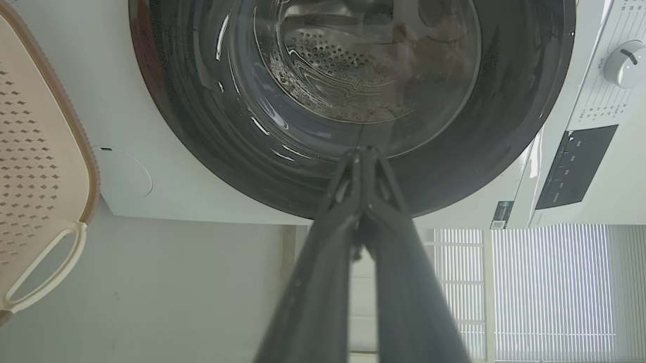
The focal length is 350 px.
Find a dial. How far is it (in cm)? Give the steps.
Position in the image: (630, 65)
Edge pixels: (618, 85), (643, 42)
Span in pixels = √((643 − 618)² + (85 − 42)²) = 50 px
Real span ≈ 5.8 cm
Distance from the camera = focal length × real span ÷ span in pixels = 350 × 5.8 ÷ 50 = 40.6 cm
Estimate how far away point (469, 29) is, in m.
0.41
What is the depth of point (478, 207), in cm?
56.3
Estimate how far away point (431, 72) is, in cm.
46.2
